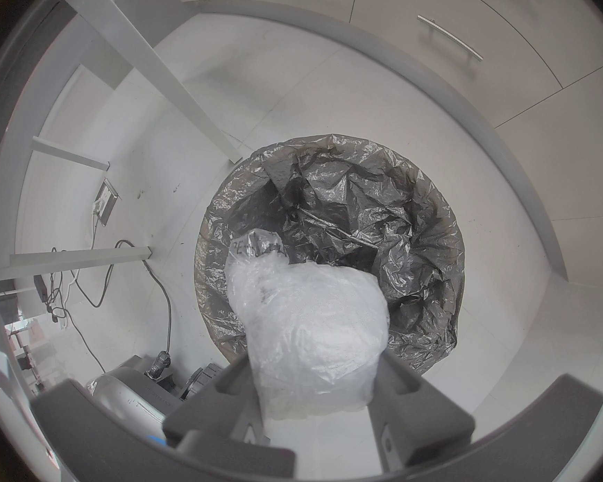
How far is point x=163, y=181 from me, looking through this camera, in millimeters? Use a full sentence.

Point x=163, y=181 has a depth from the camera of 385 millimeters.

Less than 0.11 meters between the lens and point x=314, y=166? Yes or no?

No

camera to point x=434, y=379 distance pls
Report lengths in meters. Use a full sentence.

Point x=434, y=379 has a depth from the camera of 0.379 meters.

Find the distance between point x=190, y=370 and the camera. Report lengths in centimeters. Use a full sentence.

Point x=190, y=370 has a depth from the camera of 39.1 centimeters.

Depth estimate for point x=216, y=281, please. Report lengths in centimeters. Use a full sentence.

Seen from the camera, point x=216, y=281 lies at a depth of 13.6 centimeters.

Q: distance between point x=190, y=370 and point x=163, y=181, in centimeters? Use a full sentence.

Point x=190, y=370 and point x=163, y=181 sit about 51.3 centimeters from each other.

